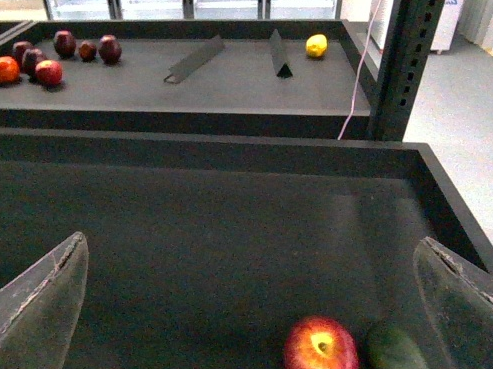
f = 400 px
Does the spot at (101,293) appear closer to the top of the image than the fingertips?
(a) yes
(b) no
(b) no
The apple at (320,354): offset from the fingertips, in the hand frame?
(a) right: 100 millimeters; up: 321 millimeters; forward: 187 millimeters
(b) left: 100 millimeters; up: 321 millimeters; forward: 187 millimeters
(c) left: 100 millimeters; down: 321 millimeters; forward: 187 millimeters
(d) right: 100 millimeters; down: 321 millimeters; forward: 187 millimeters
(d) right: 100 millimeters; down: 321 millimeters; forward: 187 millimeters
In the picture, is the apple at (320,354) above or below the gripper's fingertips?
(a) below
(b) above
(a) below
